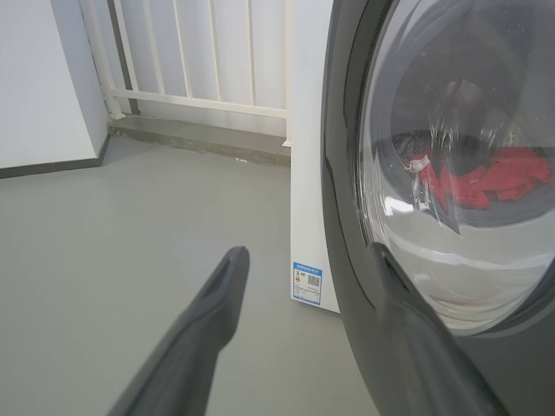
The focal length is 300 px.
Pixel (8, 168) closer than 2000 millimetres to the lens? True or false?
true
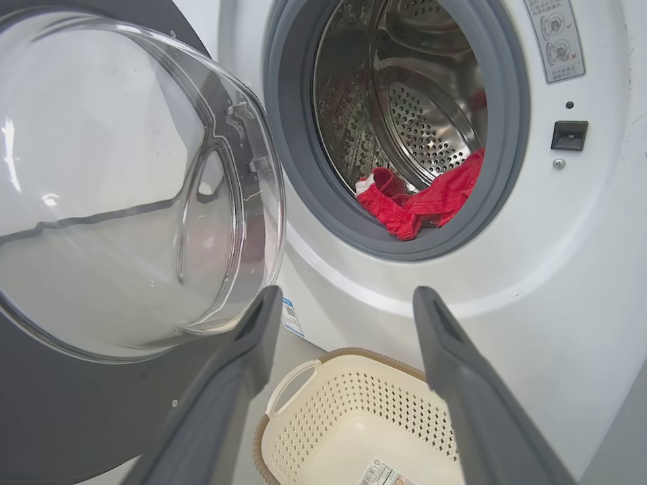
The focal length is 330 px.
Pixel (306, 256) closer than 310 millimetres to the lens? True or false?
false
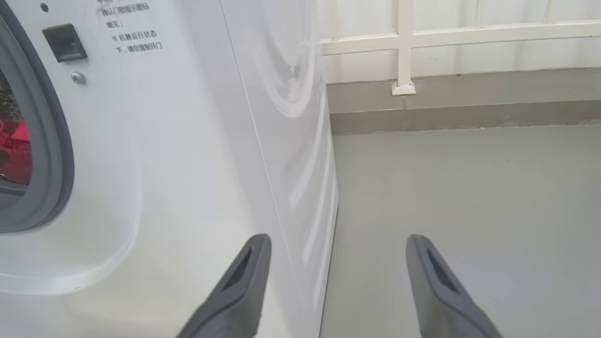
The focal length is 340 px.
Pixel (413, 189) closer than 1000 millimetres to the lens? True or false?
true
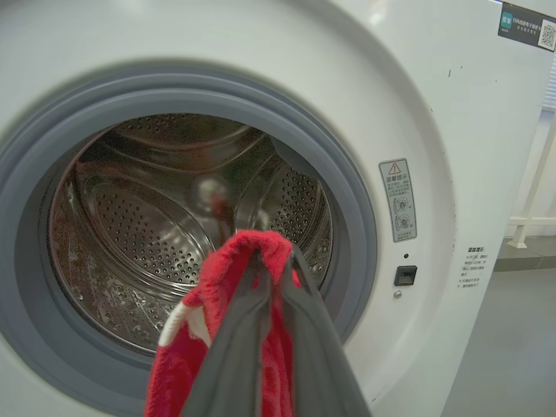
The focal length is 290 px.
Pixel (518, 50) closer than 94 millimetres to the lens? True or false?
false
